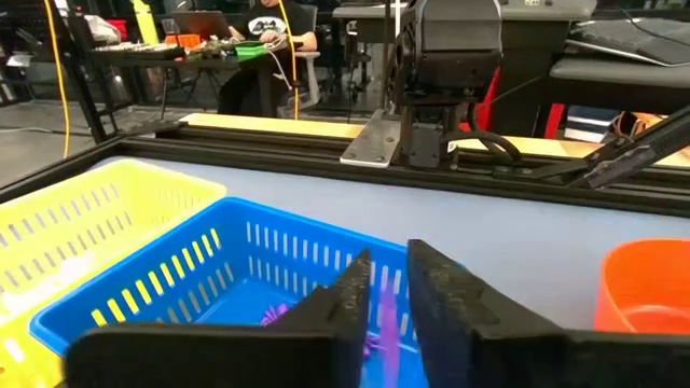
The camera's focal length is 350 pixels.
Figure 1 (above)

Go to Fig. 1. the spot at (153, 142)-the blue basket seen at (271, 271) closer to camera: the blue basket seen at (271, 271)
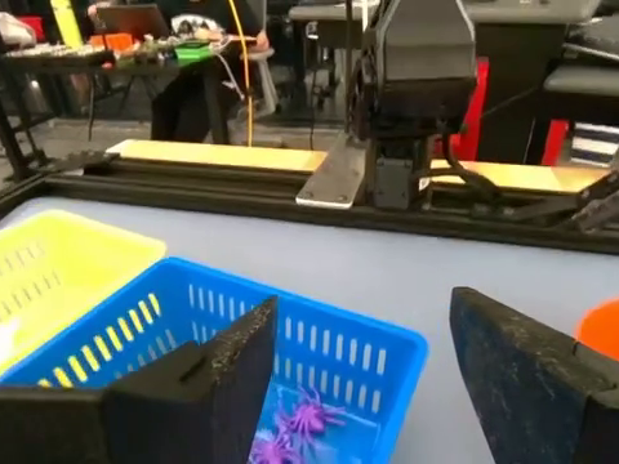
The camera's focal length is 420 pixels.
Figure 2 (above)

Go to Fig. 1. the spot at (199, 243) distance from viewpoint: 20.3 cm
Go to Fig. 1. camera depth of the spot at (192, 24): 189.8 cm
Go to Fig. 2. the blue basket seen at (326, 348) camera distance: 20.5 cm
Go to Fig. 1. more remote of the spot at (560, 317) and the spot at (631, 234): the spot at (631, 234)
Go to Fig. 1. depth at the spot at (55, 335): 13.2 cm
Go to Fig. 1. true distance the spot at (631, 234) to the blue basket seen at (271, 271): 27.5 cm
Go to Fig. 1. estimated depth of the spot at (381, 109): 49.4 cm
